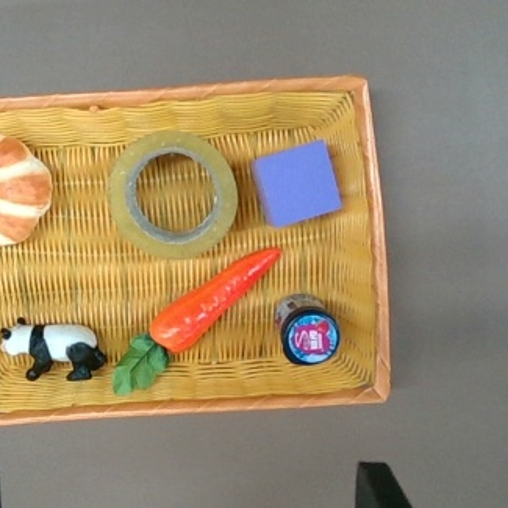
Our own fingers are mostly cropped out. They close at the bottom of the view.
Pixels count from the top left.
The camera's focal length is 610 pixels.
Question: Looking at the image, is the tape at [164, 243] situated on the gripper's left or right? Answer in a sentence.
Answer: Relative to my fingers, the tape at [164, 243] is on my left.

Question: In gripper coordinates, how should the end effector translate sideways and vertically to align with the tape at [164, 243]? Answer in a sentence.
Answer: To center the tape at [164, 243] on the tool axis, the gripper moves 3.5 centimeters to the left and 5.3 centimeters up.

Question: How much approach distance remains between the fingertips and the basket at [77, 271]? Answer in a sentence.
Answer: The approach depth from the fingertips to the basket at [77, 271] is about 42.4 centimeters.

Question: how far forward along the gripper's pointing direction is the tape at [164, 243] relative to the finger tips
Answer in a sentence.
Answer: The forward offset of the tape at [164, 243] from the gripper's fingertips along the approach axis is 37.9 centimeters.

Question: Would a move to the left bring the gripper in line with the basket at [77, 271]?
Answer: yes

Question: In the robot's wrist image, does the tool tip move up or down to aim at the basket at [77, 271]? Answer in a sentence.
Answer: Aiming the end effector at the basket at [77, 271] requires, in the camera image, a move up.

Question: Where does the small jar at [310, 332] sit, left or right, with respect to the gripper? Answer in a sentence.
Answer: Aligning the TCP with the small jar at [310, 332] requires a shift to the right.

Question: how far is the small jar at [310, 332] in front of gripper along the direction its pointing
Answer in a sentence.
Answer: The along-axis distance from the fingertips to the small jar at [310, 332] works out to 33.7 centimeters.

